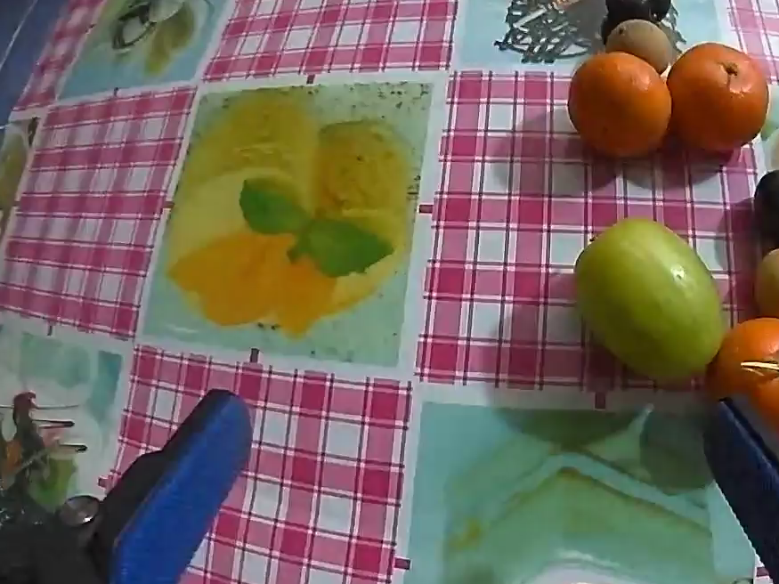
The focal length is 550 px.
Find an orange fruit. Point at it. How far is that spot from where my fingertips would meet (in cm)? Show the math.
Where the fingertips would meet: pixel (471, 376), depth ≈ 13.1 cm
Orange fruit: pixel (619, 102), depth ≈ 17.2 cm
Forward = object depth - fingertip depth = 17.2 - 13.1 = 4.1 cm
Right of the fingertips ≈ 4.9 cm
Down from the fingertips ≈ -7.8 cm
Distance = √(forward² + right² + down²) = √(4.1² + 4.9² + (-7.8)²) = 10.1 cm
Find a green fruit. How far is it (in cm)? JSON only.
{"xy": [648, 299], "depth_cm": 14.5}
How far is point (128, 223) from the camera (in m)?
0.216
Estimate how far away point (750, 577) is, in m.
0.135
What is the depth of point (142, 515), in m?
0.063
